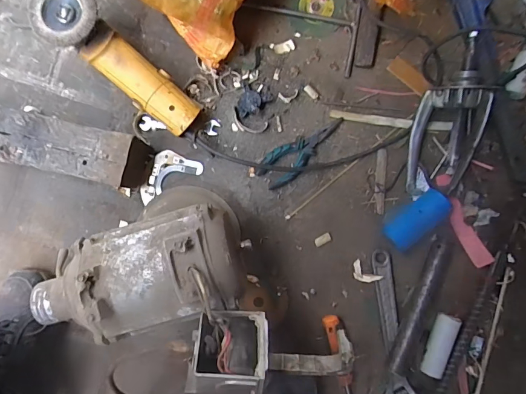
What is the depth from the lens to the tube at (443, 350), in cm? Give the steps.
Edge pixels: (451, 315), (428, 376)
Physical span across the line of sight ≈ 10.1 cm
Span in the image = √((451 - 428)² + (376 - 315)²) = 65 px
Focal length ≈ 370 px
Depth = focal length · physical span / span in the image = 370 · 10.1 / 65 = 57.5 cm
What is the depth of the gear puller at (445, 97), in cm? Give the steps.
Edge pixels: (477, 30), (414, 198)
Physical span across the line of sight ≈ 27.0 cm
Span in the image = √((477 - 414)² + (198 - 30)²) = 179 px
Depth = focal length · physical span / span in the image = 370 · 27.0 / 179 = 55.8 cm
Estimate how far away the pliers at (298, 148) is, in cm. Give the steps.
Edge pixels: (269, 189), (340, 119)
Physical span across the line of sight ≈ 16.2 cm
Span in the image = √((340 - 269)² + (189 - 119)²) = 100 px
Depth = focal length · physical span / span in the image = 370 · 16.2 / 100 = 59.9 cm
